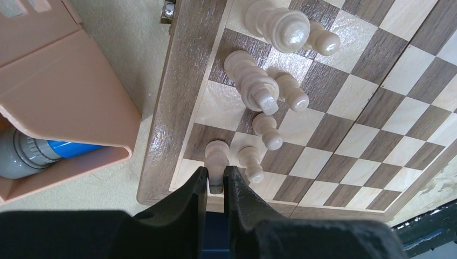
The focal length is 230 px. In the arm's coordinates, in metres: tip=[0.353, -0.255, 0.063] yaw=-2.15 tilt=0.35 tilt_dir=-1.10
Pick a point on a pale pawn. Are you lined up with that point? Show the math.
Pale pawn: pixel (216, 154)
Going straight down, the gripper lands at: (219, 170)
Gap right in the picture ≈ 0.000 m
Gap up in the picture ≈ 0.006 m
Picture right, in the arm's axes = (cos(yaw), sin(yaw)) = (cos(-2.15), sin(-2.15)) = (-0.547, -0.837)
Picture up, in the arm's axes = (-sin(yaw), cos(yaw)) = (0.837, -0.547)
Move = gap right * picture right + gap up * picture up = 0.000 * (-0.547, -0.837) + 0.006 * (0.837, -0.547) = (0.005, -0.003) m
New position = tip + move = (0.353, -0.255) + (0.005, -0.003) = (0.358, -0.258) m
Distance to move = sqrt(0.005^2 + (-0.003)^2) = 0.006 m
Lined up (within 0.02 m)? 0.006 < 0.02, so yes
